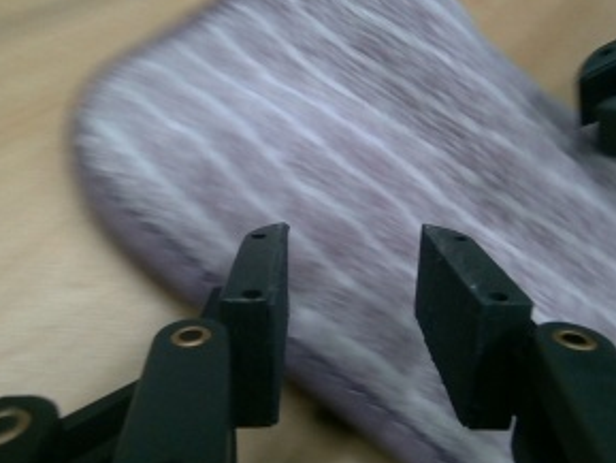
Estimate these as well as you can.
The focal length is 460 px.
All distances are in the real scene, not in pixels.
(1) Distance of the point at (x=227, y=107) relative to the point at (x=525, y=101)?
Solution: 4.7 inches
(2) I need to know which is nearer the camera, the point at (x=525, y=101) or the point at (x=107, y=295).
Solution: the point at (x=107, y=295)
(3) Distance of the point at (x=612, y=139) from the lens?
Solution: 5.6 inches
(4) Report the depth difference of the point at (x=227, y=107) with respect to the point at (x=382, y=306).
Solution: 1.1 inches
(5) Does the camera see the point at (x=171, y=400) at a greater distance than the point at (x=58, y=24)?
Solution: no
